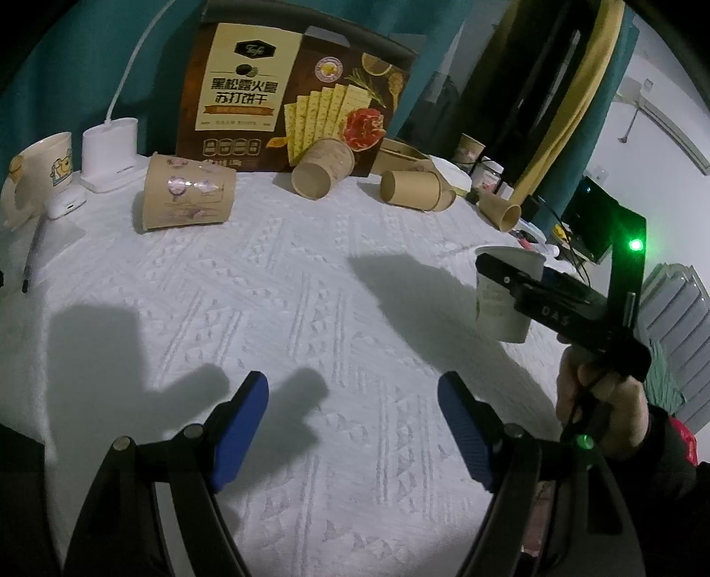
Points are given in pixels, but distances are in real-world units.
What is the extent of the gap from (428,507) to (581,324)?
0.159 metres

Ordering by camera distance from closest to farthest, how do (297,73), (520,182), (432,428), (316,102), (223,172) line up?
(432,428) → (223,172) → (297,73) → (316,102) → (520,182)

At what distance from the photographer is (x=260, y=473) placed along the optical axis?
123mm

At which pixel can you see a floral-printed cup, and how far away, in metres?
(187, 198), 0.193 metres

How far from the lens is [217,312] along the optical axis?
0.602 feet

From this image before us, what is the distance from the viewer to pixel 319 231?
298 mm

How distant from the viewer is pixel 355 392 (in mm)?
181

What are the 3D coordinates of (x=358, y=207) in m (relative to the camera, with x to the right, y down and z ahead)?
(0.009, -0.136, 0.372)

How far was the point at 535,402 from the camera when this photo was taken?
0.230 meters

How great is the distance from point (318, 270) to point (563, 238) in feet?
4.454

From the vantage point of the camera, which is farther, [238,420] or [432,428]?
[432,428]

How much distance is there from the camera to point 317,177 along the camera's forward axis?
320 millimetres

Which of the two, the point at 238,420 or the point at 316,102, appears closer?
the point at 238,420

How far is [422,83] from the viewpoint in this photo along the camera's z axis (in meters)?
0.431

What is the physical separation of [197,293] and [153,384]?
0.267 feet

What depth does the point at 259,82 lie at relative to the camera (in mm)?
250

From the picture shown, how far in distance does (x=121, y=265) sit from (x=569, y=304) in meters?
0.351

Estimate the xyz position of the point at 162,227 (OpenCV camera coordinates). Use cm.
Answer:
(-18.9, -7.5, 21.7)
